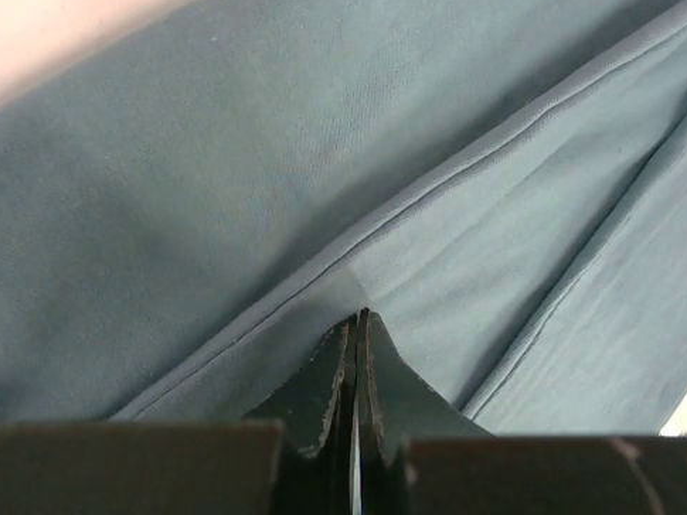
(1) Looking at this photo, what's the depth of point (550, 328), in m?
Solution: 0.197 meters
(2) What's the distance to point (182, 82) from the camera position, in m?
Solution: 0.111 meters
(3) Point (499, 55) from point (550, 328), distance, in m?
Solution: 0.098 meters
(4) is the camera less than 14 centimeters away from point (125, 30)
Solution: Yep
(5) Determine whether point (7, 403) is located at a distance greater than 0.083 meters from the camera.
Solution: Yep
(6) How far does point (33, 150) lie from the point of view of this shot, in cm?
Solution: 10.0 centimeters
